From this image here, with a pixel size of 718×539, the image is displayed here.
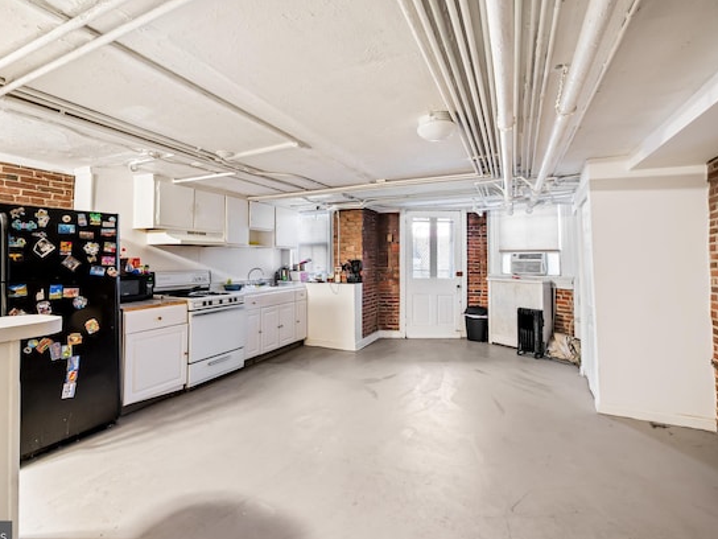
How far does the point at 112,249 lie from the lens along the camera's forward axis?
2.84 meters

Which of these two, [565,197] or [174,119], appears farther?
[565,197]

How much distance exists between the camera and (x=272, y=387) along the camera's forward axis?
146 inches

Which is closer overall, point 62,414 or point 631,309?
point 62,414

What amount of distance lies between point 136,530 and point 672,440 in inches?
144

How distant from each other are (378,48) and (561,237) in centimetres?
482

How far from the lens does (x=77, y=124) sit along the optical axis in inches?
90.0

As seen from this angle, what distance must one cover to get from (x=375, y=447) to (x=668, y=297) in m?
2.77

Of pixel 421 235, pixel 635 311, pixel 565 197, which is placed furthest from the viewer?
pixel 421 235

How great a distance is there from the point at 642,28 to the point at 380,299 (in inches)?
199

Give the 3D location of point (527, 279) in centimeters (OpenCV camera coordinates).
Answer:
(253, 15, 538)

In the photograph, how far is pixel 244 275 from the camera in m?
5.32

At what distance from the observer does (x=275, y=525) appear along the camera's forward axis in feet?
5.89

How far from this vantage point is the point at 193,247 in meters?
4.47

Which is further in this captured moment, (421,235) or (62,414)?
(421,235)

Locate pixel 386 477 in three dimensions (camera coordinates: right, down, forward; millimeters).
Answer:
(164, 1316, 2206)

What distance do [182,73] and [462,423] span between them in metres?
3.18

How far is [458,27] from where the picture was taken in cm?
137

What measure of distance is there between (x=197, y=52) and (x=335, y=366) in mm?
3692

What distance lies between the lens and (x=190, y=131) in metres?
2.59

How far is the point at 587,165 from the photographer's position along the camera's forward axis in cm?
332

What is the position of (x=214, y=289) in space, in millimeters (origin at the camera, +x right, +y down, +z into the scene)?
(-1997, 281, 4666)

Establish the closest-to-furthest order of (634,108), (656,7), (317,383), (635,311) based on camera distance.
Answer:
(656,7)
(634,108)
(635,311)
(317,383)
